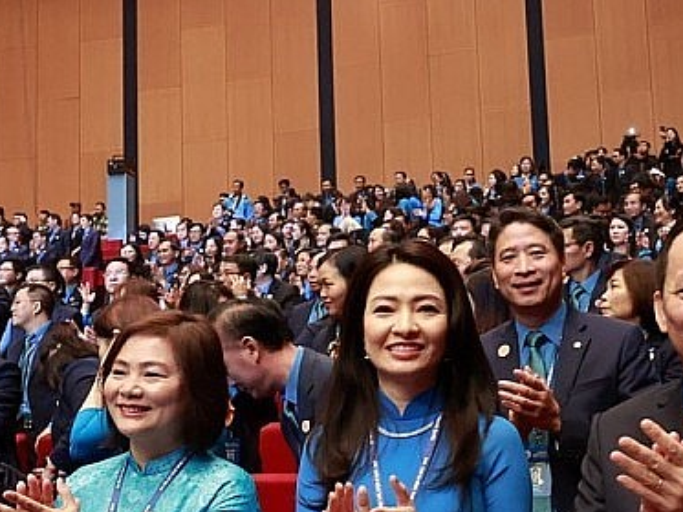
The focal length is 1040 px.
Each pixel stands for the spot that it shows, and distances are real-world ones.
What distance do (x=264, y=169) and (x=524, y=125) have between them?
3.39 metres

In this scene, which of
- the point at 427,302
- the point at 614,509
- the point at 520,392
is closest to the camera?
the point at 614,509

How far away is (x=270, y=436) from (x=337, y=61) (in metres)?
10.4

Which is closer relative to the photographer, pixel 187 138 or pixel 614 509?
pixel 614 509

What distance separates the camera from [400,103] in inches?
519

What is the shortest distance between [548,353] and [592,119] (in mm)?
10308

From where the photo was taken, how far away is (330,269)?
12.2 feet

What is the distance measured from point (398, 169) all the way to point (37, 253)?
4.29 m

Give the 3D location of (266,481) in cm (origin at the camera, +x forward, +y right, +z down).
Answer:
(271, -19, 59)

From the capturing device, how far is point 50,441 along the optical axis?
375 cm

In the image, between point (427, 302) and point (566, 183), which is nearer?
point (427, 302)

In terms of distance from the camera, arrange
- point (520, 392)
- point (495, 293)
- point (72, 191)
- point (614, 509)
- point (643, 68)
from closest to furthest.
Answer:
1. point (614, 509)
2. point (520, 392)
3. point (495, 293)
4. point (643, 68)
5. point (72, 191)

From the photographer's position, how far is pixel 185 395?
161 cm

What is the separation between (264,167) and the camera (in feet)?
44.8

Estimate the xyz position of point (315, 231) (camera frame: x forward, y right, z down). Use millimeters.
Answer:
(9702, -219, -219)

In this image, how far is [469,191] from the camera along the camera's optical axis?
10243 millimetres

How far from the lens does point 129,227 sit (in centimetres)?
1367

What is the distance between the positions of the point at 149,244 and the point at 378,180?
10.7 ft

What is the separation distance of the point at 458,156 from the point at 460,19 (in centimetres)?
168

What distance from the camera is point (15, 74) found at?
1476 cm

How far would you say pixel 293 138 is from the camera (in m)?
13.6

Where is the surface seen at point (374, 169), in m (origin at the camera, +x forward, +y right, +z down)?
(13.18, 0.43, -1.08)

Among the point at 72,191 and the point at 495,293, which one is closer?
the point at 495,293
